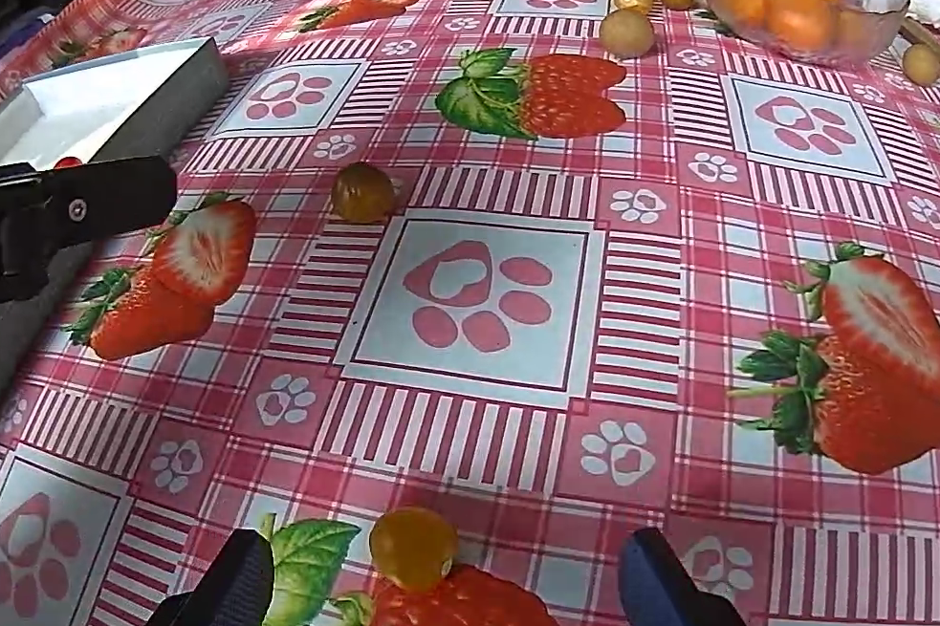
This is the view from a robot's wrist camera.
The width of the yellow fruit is 0.020 metres.
